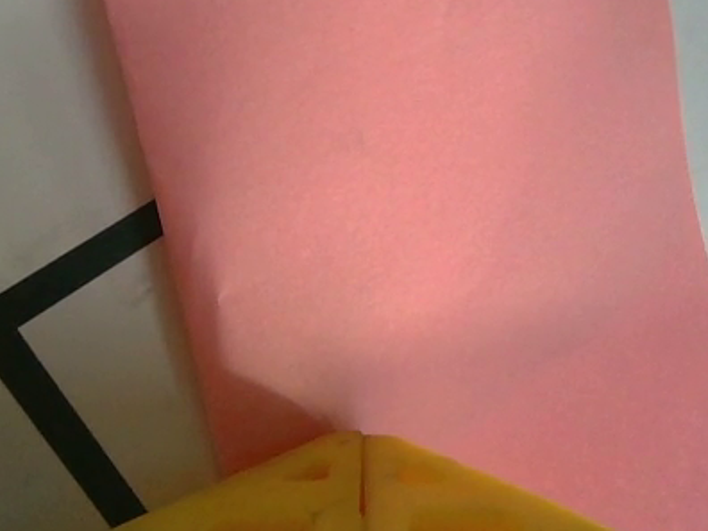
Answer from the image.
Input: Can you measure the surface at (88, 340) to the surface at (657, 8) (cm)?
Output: 10.2
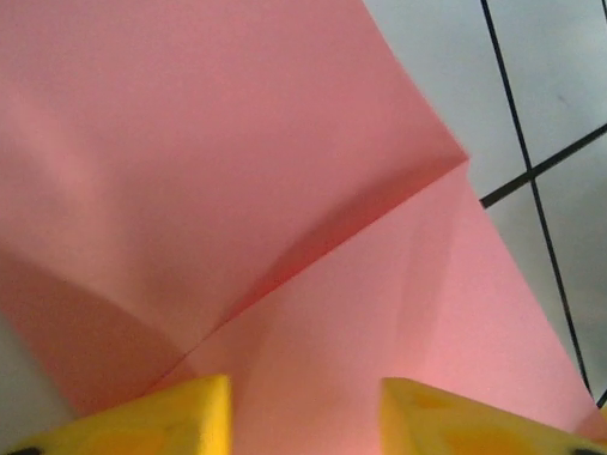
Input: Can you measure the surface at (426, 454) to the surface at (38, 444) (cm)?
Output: 5.4
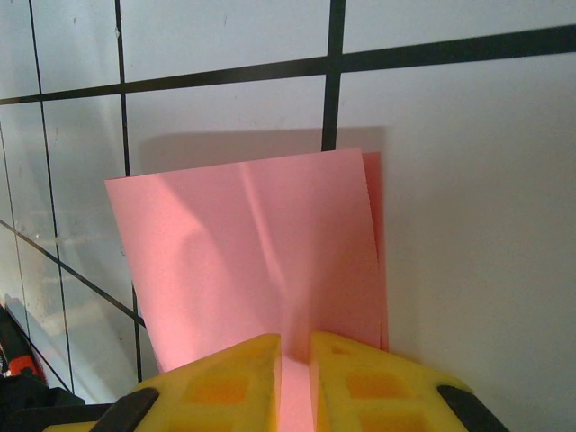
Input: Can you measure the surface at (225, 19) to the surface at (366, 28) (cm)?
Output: 4.5
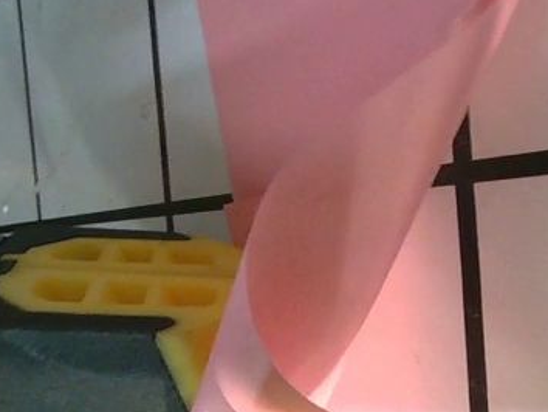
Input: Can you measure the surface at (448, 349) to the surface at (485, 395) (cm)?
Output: 1.1
